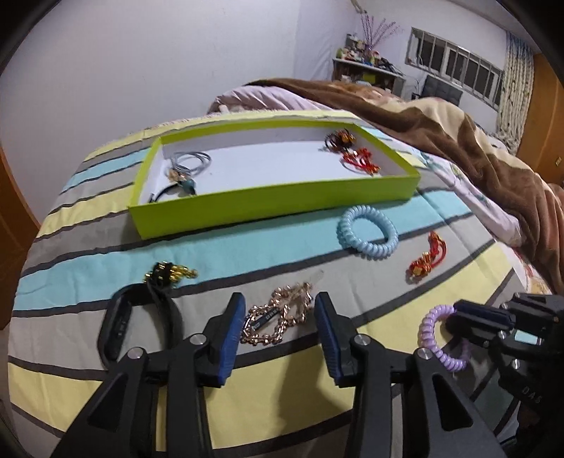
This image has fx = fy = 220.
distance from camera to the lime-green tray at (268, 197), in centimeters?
15.7 centimeters
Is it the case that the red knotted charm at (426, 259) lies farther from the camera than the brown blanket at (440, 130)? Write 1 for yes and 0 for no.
0
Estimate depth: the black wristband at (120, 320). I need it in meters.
0.101 meters
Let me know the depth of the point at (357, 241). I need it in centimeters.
15.7 centimeters
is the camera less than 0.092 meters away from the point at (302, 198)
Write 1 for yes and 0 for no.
0
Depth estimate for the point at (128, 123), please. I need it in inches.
32.7 inches
